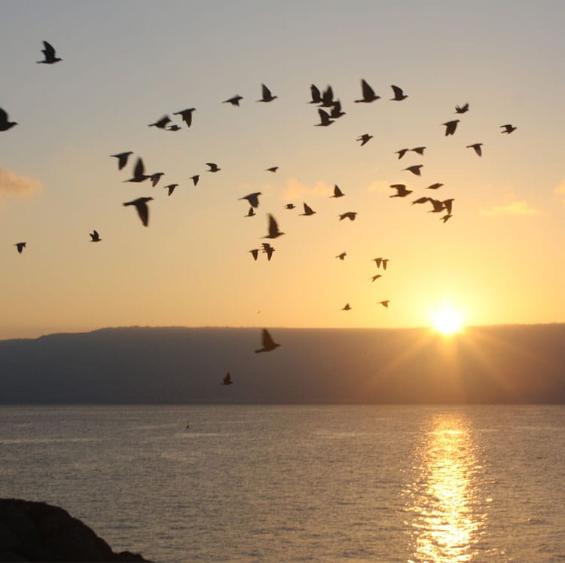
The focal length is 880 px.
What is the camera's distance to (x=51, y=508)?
31.0 metres

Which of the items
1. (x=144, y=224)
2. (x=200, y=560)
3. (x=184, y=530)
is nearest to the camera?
(x=144, y=224)

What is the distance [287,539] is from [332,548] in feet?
18.2

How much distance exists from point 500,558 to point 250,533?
866 inches

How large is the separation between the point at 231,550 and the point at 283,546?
4.72 m

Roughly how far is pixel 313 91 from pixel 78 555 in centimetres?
1954

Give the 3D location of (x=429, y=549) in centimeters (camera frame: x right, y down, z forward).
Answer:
(1207, 2209, 7288)

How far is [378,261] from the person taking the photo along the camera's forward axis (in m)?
45.4

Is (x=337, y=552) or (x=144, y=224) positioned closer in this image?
(x=144, y=224)

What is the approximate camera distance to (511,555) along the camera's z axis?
70.9m

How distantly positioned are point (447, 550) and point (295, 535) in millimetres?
13658

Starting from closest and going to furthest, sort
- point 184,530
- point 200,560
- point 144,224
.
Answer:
point 144,224
point 200,560
point 184,530

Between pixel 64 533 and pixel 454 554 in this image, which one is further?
pixel 454 554

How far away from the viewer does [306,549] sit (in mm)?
72125

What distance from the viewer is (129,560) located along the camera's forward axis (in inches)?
1239

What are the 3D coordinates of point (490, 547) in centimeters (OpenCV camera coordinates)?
(1762, 2249, 7481)

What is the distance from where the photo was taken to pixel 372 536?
7850 cm

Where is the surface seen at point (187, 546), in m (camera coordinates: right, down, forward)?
(-7.76, 21.60, 72.06)

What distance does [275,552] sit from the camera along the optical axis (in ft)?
232

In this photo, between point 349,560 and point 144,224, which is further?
point 349,560

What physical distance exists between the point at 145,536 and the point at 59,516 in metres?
48.8

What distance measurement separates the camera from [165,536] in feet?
253

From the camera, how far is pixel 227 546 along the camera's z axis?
72.7 m
